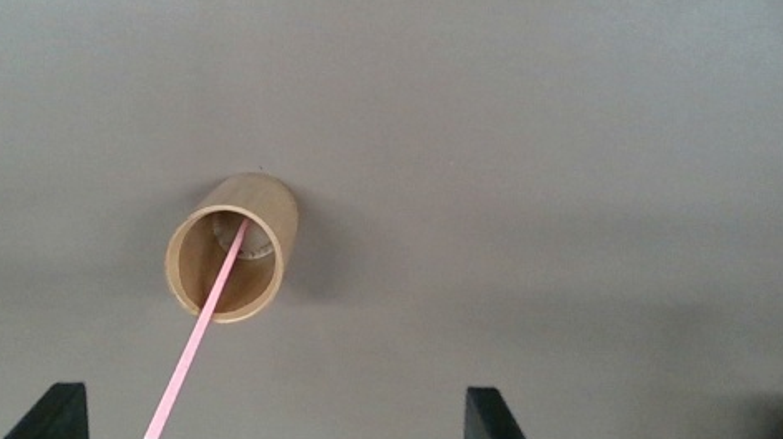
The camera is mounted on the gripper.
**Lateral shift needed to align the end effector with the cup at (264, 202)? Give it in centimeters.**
left: 3.0

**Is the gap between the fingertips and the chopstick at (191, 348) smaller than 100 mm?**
no

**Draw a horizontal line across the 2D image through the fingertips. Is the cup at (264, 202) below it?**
no

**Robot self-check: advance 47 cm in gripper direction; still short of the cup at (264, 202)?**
no

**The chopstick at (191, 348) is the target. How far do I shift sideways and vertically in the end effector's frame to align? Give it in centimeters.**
left: 7.0; down: 7.8

